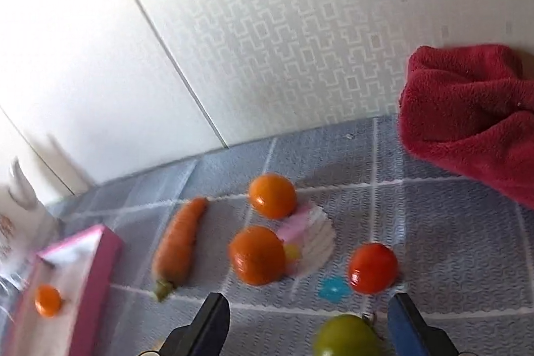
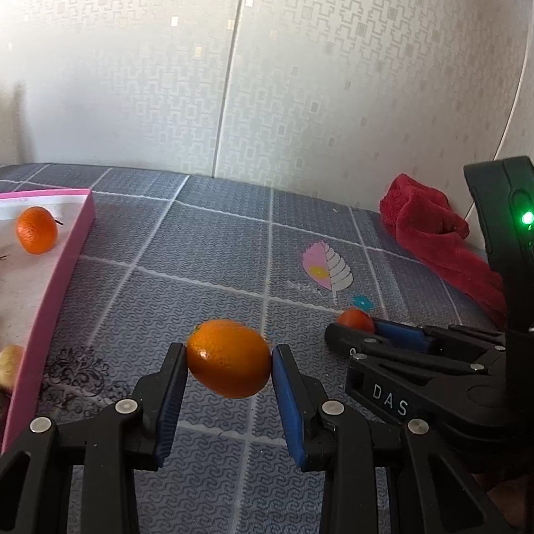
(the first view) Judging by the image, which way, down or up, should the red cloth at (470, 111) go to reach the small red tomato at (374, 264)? down
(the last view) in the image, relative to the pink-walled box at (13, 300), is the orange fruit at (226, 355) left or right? right
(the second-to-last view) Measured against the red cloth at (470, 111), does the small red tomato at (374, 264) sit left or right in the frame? left
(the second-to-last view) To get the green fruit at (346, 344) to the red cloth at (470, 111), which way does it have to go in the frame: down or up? up
